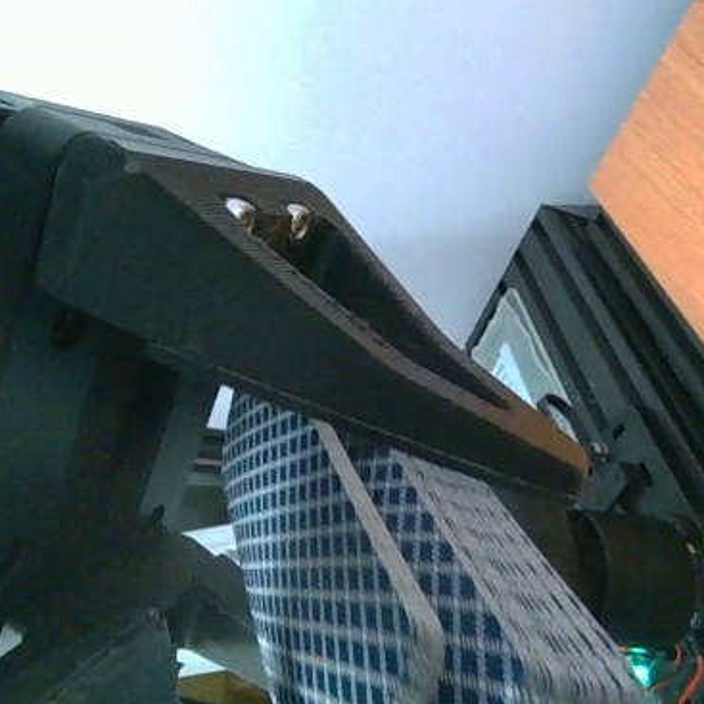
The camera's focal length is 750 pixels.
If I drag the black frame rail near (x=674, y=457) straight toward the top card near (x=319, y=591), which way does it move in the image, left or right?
Left.
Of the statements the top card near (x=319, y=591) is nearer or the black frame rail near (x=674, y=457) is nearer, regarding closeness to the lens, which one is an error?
The black frame rail is nearer.
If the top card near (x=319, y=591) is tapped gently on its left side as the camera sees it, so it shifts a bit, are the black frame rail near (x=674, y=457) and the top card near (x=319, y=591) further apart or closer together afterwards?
Closer together.
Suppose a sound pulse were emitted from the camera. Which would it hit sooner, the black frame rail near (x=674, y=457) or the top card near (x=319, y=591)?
The top card.
